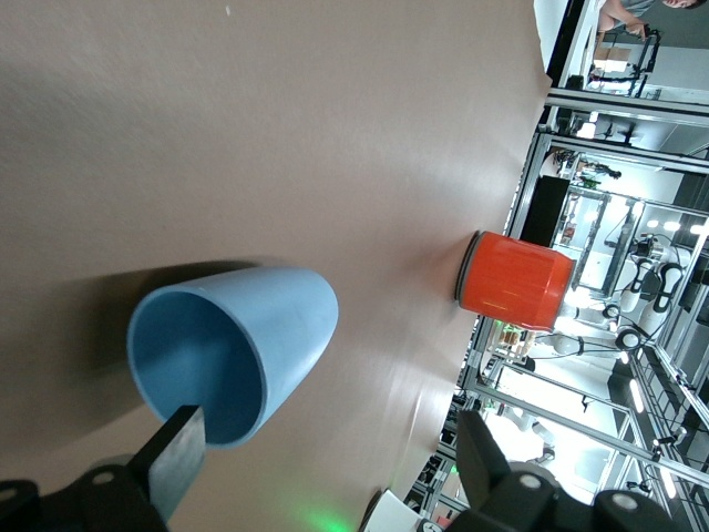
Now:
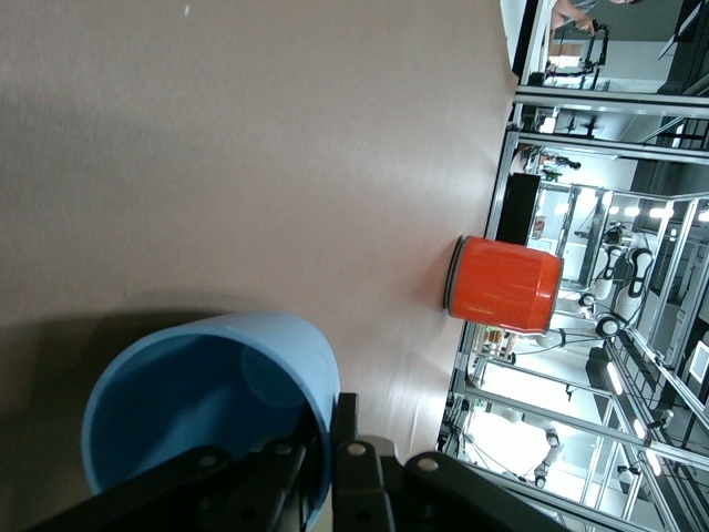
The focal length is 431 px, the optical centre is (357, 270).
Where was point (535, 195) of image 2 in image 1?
[563, 200]
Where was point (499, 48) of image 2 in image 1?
[530, 49]
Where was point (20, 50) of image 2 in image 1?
[110, 40]
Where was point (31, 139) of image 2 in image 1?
[111, 102]
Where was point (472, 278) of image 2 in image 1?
[484, 272]
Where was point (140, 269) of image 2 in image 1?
[177, 210]
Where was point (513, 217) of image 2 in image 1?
[538, 220]
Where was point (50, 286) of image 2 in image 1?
[113, 211]
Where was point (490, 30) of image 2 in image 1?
[520, 32]
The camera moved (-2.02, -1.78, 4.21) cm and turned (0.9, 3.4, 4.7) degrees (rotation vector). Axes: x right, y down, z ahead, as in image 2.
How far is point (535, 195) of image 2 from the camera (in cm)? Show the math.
Match in image 1: (563, 200)
Lens distortion: small
Without the rotation = (563, 200) rotated by (-0.9, -3.4, -4.7) degrees = (526, 193)
Parallax in x = 526 - 535 = -9 px, too small to triangulate
Estimated depth ≈ 176.7 cm
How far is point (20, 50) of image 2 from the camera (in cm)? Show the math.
Match in image 1: (110, 40)
Lens distortion: small
Without the rotation = (110, 40) rotated by (-0.9, -3.4, -4.7) degrees = (58, 63)
Parallax in x = 58 - 20 = 38 px
Pixels from centre = 58 - 357 = -299 px
Depth = (focal length * move right - pixels from centre * move ahead) / parallax = (431 * (-2.02) - (-299) * 4.21) / 38 = (-870.62 - (-1258.79)) / 38 = 388.17 / 38 = 10.2 cm
